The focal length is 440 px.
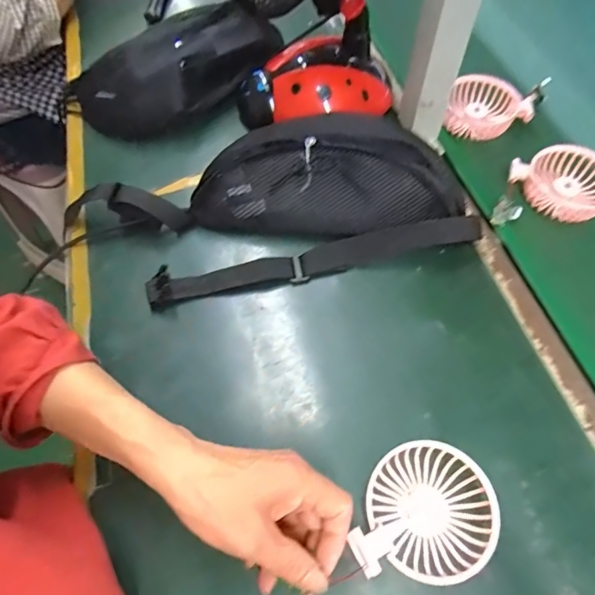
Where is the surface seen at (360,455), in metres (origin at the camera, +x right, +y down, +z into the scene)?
(0.052, 0.130, 0.360)

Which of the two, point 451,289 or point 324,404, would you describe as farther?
point 451,289

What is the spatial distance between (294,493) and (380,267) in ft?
0.783

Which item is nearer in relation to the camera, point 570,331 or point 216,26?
point 216,26

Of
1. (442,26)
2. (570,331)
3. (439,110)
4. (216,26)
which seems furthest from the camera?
(570,331)

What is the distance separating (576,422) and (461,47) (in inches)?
14.02

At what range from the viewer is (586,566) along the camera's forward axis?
1.021ft

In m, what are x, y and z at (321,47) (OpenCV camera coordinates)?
(0.029, -0.305, 0.534)

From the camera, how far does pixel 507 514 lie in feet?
1.083

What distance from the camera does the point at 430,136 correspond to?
0.510m

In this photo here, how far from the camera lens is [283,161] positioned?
435 mm

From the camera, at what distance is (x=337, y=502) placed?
0.285 m

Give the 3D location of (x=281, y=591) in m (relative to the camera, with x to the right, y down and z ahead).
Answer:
(-0.012, 0.214, 0.318)

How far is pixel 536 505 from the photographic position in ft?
1.093

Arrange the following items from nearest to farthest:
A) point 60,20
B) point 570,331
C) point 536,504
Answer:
point 536,504 → point 60,20 → point 570,331

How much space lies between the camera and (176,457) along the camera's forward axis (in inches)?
10.77

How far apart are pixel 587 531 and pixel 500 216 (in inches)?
11.67

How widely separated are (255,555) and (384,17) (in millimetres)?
757

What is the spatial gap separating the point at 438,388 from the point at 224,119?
1.356 ft

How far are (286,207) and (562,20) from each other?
584mm

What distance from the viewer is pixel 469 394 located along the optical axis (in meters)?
0.377

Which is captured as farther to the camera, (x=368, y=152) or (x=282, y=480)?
(x=368, y=152)

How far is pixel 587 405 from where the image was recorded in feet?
1.206
